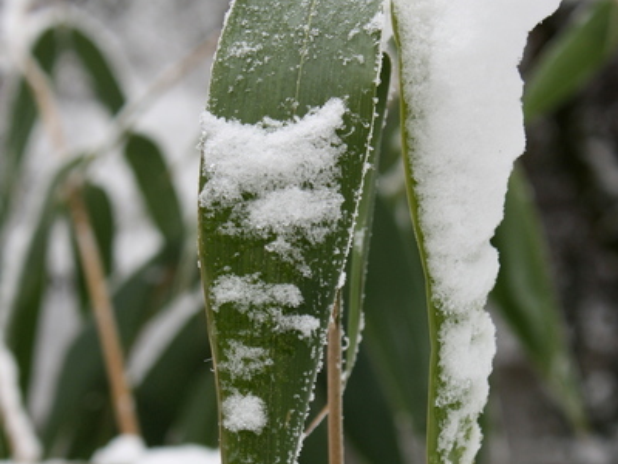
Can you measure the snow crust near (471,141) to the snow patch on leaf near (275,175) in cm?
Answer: 5.0
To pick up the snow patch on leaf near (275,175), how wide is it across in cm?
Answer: 3.3
